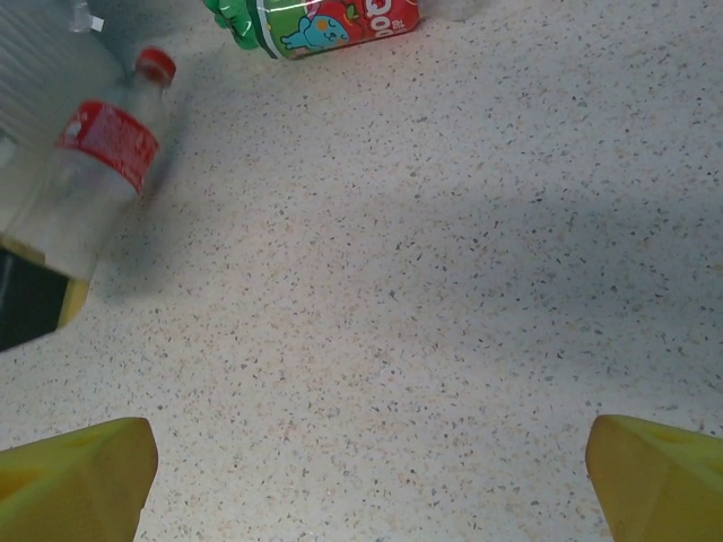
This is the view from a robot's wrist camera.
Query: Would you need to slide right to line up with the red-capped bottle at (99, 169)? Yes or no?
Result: no
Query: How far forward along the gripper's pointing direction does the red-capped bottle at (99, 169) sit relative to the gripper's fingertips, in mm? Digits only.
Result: 239
